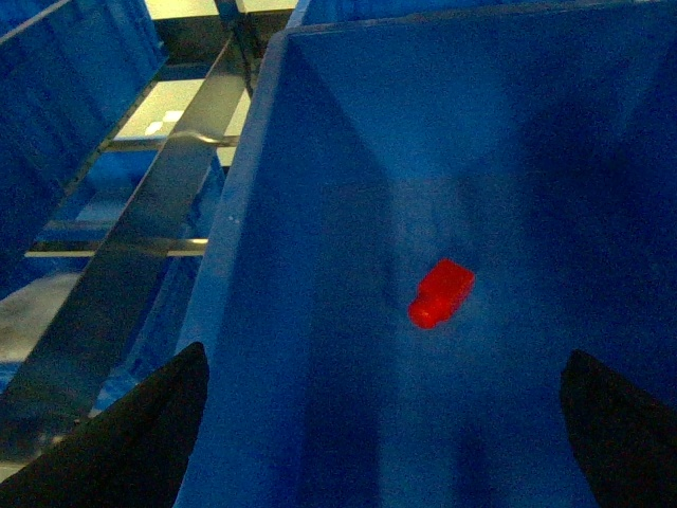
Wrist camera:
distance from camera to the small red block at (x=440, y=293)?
In camera coordinates, the small red block at (x=440, y=293) has a depth of 34.5 cm.

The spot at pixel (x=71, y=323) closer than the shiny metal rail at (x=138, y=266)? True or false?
True

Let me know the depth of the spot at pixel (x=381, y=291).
The spot at pixel (x=381, y=291) sits 39.6 cm from the camera.

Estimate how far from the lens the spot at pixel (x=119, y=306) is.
The range from the camera to the spot at pixel (x=119, y=306) is 42.2 cm.

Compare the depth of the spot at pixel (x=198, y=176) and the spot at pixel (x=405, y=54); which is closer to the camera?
Of the spot at pixel (x=198, y=176) and the spot at pixel (x=405, y=54), nearest the camera position is the spot at pixel (x=405, y=54).

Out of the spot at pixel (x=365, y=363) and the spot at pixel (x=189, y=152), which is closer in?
Measured from the camera, the closer of the spot at pixel (x=365, y=363) and the spot at pixel (x=189, y=152) is the spot at pixel (x=365, y=363).

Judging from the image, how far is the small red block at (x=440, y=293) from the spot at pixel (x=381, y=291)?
The small red block at (x=440, y=293) and the spot at pixel (x=381, y=291) sit about 6.7 cm from each other.

